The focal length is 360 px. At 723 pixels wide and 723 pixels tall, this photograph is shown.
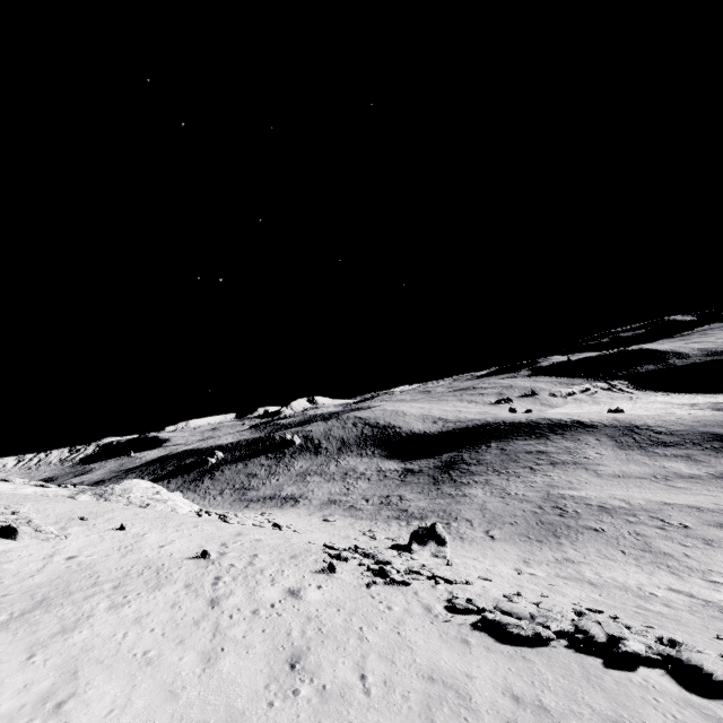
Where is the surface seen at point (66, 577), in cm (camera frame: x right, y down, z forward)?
(-1260, 923, 1542)

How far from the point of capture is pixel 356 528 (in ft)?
124

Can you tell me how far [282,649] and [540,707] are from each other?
749 cm

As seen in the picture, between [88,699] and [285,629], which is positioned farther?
[285,629]

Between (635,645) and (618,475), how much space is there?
134ft

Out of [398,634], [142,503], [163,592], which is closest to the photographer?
[398,634]

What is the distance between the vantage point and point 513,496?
4134cm

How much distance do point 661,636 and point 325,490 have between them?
2274 inches

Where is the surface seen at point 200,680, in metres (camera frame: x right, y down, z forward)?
(-4.43, 8.79, 9.95)

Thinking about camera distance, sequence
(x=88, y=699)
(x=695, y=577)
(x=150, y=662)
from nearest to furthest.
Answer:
(x=88, y=699), (x=150, y=662), (x=695, y=577)

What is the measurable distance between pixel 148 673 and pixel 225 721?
118 inches

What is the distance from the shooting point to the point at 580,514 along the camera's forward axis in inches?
1293

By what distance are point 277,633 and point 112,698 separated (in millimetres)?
4837

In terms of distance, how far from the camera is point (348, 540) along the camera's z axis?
3039 centimetres

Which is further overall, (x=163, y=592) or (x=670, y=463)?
(x=670, y=463)

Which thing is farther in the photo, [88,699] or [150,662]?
[150,662]

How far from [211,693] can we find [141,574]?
9.25m

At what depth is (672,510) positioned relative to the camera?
104 feet

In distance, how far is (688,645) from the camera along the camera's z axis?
11.9 meters

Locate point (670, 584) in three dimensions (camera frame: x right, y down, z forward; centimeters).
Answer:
(1740, 1257, 2036)

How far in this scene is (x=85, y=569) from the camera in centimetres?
1639

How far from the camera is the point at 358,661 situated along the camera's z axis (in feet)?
36.4

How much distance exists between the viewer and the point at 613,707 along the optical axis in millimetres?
9438
